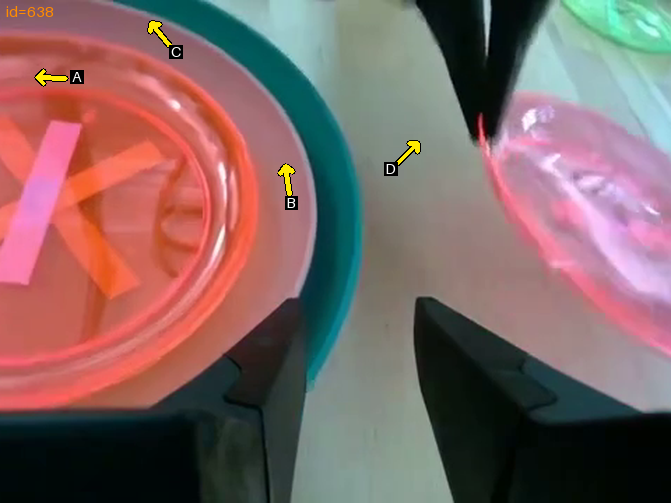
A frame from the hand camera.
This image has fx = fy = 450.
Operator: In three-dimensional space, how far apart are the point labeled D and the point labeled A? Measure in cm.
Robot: 19.2 cm
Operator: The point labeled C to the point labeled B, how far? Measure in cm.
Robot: 8.7 cm
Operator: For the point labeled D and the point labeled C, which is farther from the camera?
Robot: the point labeled D
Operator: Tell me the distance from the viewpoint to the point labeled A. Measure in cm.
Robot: 17.4 cm
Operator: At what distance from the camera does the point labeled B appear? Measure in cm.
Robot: 16.8 cm
